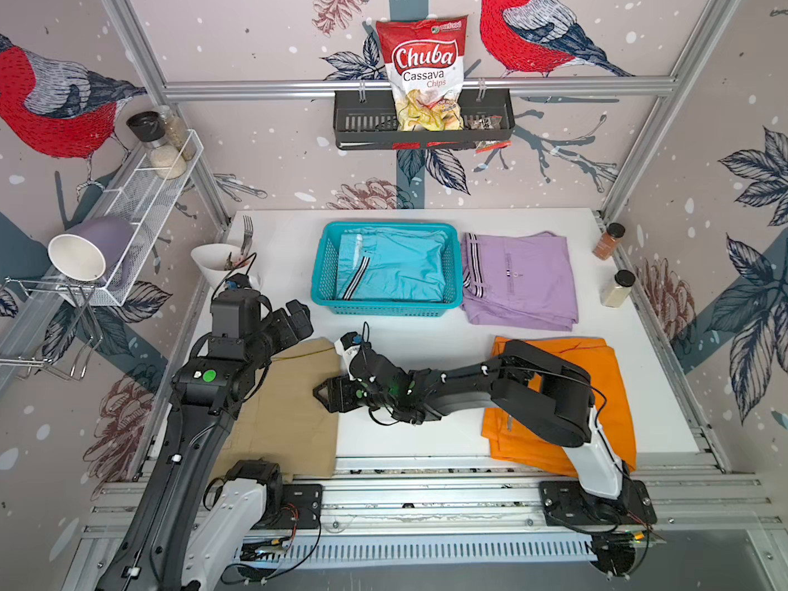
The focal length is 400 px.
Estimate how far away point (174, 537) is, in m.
0.407
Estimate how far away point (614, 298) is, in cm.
99.0
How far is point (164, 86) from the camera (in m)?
0.935
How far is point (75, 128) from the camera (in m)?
0.734
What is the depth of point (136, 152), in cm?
87.2
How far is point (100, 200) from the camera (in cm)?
76.1
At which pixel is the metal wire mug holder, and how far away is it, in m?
(29, 325), 0.590 m
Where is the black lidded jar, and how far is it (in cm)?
(149, 127), 79.3 cm
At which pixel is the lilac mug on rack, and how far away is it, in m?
(86, 252), 0.621 m
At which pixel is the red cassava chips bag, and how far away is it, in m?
(423, 56), 0.815 m
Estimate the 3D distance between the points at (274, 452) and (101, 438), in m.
0.333
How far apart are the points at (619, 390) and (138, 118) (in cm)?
114.6
